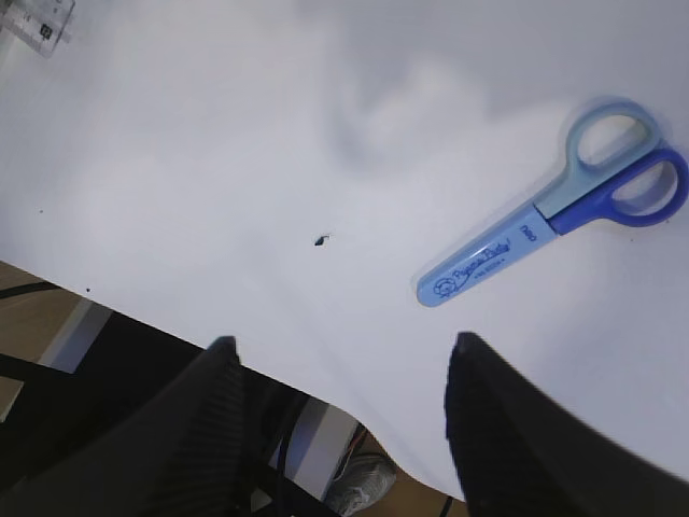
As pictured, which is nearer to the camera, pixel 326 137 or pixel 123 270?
pixel 326 137

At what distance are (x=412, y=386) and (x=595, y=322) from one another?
0.10m

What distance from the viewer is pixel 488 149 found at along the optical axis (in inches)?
8.87

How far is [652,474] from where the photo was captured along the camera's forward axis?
0.221 feet

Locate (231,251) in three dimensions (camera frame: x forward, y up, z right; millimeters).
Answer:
(270, -7, -59)

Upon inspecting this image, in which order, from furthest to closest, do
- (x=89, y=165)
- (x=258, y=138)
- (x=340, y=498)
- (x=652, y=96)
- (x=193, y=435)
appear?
(x=340, y=498)
(x=89, y=165)
(x=258, y=138)
(x=652, y=96)
(x=193, y=435)

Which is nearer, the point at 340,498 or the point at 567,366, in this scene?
the point at 567,366

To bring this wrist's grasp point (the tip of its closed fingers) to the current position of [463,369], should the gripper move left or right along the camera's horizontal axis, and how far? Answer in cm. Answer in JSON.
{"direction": "right", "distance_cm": 2.4}

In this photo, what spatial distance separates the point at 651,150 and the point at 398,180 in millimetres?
101

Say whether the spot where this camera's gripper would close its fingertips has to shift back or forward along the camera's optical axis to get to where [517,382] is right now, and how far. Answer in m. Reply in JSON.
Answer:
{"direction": "back", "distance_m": 0.028}

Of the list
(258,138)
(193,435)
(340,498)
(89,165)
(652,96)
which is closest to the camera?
(193,435)

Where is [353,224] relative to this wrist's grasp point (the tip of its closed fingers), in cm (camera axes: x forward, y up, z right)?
(13.0, 3.2, 0.4)

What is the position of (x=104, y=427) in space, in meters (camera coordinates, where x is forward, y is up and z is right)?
(0.501, -0.178, -0.227)

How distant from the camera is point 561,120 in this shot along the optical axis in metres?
0.21

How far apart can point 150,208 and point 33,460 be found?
317 millimetres

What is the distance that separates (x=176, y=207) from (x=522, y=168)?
6.56 inches

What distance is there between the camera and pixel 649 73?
0.666 ft

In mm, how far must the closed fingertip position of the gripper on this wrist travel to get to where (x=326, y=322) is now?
154

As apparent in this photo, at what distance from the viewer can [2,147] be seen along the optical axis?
0.27m

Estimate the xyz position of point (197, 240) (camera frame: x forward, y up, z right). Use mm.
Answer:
(271, -1, -77)

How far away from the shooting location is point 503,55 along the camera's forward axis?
8.30 inches

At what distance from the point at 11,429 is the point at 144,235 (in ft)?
1.14

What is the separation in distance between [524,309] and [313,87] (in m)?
0.14

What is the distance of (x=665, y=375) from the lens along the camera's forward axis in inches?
9.73

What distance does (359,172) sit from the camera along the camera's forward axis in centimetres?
24.1

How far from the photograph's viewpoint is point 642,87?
0.20m

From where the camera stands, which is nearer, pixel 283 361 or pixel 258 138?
pixel 258 138
